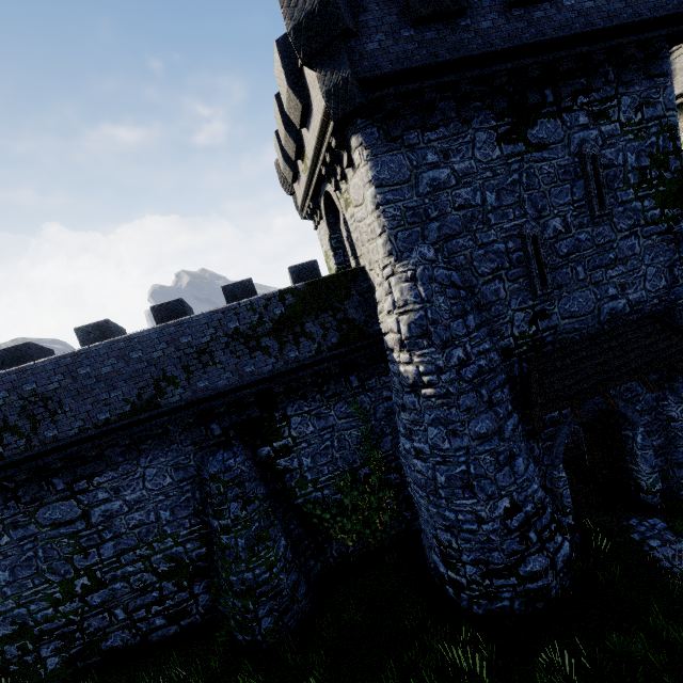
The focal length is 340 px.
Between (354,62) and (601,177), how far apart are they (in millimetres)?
7543

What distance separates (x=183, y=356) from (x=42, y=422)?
4.38 metres

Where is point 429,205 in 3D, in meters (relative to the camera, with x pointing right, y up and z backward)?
(2.31, 3.57, -8.97)

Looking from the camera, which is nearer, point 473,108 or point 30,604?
point 473,108

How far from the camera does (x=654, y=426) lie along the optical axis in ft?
36.5

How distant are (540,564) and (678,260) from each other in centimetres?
1000

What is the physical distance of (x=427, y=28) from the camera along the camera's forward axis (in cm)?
802

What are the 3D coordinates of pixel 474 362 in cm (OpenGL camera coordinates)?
(350, -55, -899)

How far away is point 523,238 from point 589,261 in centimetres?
236

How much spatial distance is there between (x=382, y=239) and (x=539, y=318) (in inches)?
203

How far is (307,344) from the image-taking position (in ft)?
37.2

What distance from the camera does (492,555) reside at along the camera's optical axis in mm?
9242

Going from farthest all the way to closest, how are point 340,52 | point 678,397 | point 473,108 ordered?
point 678,397 → point 473,108 → point 340,52

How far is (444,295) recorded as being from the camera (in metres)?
8.84

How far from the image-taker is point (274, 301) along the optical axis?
36.1ft

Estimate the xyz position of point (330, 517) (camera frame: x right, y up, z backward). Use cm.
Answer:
(-42, -651, -1266)

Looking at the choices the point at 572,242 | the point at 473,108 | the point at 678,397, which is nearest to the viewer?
the point at 473,108

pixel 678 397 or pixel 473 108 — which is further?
pixel 678 397

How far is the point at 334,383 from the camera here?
1201cm

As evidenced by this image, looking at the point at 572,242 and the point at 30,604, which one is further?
the point at 30,604

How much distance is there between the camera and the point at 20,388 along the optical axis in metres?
9.91

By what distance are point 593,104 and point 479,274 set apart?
580 centimetres

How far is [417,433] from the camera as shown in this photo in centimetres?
966
